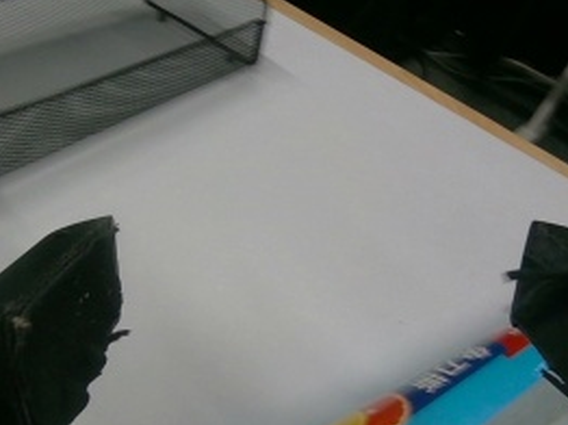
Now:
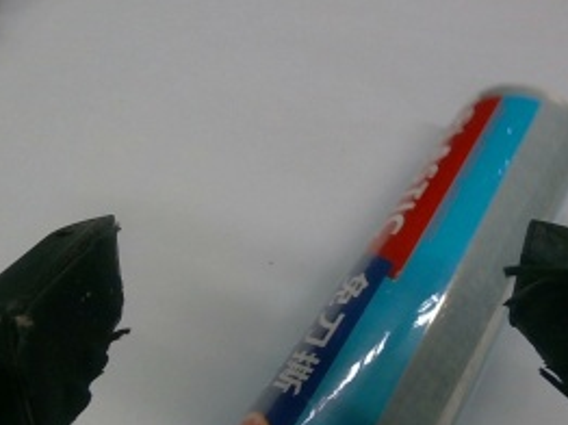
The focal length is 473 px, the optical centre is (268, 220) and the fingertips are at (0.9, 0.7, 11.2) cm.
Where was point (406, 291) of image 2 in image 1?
[514, 367]
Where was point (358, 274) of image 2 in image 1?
[481, 346]
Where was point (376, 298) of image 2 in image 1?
[492, 362]
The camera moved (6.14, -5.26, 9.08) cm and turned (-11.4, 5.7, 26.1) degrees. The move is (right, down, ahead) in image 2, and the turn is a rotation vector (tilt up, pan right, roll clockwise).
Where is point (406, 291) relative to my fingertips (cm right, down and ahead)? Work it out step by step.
In image 1: (514, 367)
Lens distortion: small
Without the rotation = (514, 367) rotated by (11.4, -5.7, -26.1) degrees = (471, 164)
Shift in y = 164 - 291 = -127 px
Pixels from centre = 164 - 220 = -56 px
Depth = (focal length * move down - pixels from centre * move ahead) / shift = (473 * (-5.26) - (-56) * 9.08) / (-127) = (-2487.98 - (-508.48)) / (-127) = -1979.5 / (-127) = 15.6 cm
Right of the camera = (x - centre x) * depth / focal length = (406 - 268) * 15.6 / 473 = 4.6 cm
Down from the camera = (y - centre y) * depth / focal length = (291 - 220) * 15.6 / 473 = 2.3 cm
From the fingertips = (right, down, depth) - fingertips = (4.6, 2.3, 15.6) - (0.9, 0.7, 11.2) = (3.7, 1.6, 4.4) cm
Between the fingers? no
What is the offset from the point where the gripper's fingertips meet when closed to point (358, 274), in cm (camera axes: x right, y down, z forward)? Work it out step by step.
In image 1: (481, 346)
Lens distortion: small
Without the rotation = (481, 346) rotated by (11.4, -5.7, -26.1) degrees = (437, 159)
Shift in y = 159 - 274 = -115 px
Pixels from centre = 159 - 220 = -61 px
Depth = (focal length * move down - pixels from centre * move ahead) / shift = (473 * (-5.26) - (-61) * 9.08) / (-115) = (-2487.98 - (-553.88)) / (-115) = -1934.1 / (-115) = 16.8 cm
Right of the camera = (x - centre x) * depth / focal length = (358 - 268) * 16.8 / 473 = 3.2 cm
Down from the camera = (y - centre y) * depth / focal length = (274 - 220) * 16.8 / 473 = 1.9 cm
From the fingertips = (right, down, depth) - fingertips = (3.2, 1.9, 16.8) - (0.9, 0.7, 11.2) = (2.3, 1.2, 5.6) cm
Between the fingers? no
